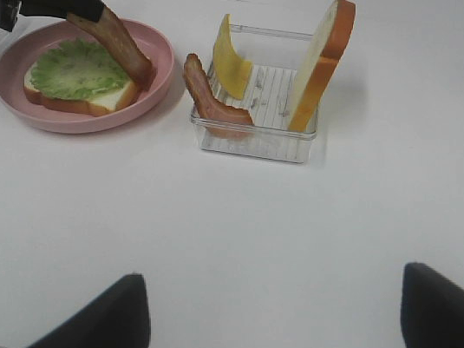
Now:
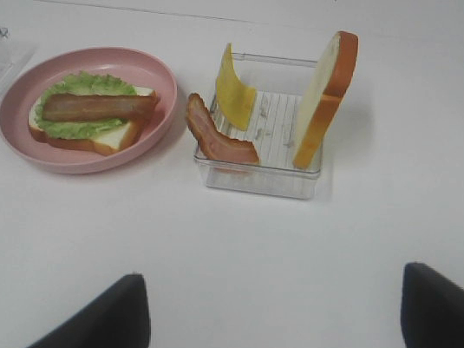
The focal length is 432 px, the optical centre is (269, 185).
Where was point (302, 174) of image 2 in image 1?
[297, 134]
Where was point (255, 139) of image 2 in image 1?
[250, 107]
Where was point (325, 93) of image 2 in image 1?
[322, 55]
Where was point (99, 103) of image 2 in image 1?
[96, 67]
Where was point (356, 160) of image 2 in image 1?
[350, 129]
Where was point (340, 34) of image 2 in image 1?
[338, 1]
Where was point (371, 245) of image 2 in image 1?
[364, 207]
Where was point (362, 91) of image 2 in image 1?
[357, 68]
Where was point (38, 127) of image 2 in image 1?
[34, 88]
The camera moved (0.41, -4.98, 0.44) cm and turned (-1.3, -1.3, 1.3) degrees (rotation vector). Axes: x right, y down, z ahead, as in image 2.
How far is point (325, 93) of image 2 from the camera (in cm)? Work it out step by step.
Same point in image 1: (322, 55)
Lens distortion: small
Corrected for the turn = (322, 55) rotated by (1.3, 1.3, -1.3) degrees = (329, 43)
Parallax in y = 43 - 93 = -50 px
Pixels from centre = 43 - 185 = -142 px
Depth = (focal length × move down - pixels from centre × move ahead) / parallax = (432 × (-4.98) - (-142) × 0.44) / (-50) = (-2151.36 - (-62.48)) / (-50) = -2088.88 / (-50) = 41.8 cm
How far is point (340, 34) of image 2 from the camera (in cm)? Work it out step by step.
Same point in image 1: (338, 1)
Lens distortion: small
Corrected for the turn = (338, 1) rotated by (1.3, 1.3, -1.3) degrees = (344, -13)
Parallax in y = -13 - 34 = -47 px
Pixels from centre = -13 - 185 = -198 px
Depth = (focal length × move down - pixels from centre × move ahead) / parallax = (432 × (-4.98) - (-198) × 0.44) / (-47) = (-2151.36 - (-87.12)) / (-47) = -2064.24 / (-47) = 43.9 cm
